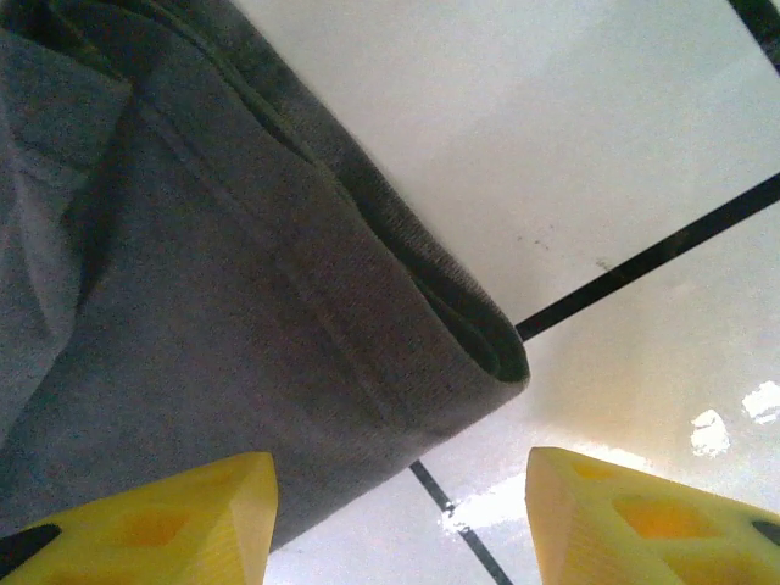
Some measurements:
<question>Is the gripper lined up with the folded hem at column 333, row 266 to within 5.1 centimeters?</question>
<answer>yep</answer>
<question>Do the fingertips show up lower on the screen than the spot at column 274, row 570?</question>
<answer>Nope.</answer>
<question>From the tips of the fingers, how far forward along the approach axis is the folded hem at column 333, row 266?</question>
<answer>3.0 centimeters from the fingertips.</answer>
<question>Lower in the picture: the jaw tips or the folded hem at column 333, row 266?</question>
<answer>The jaw tips are lower in the picture.</answer>
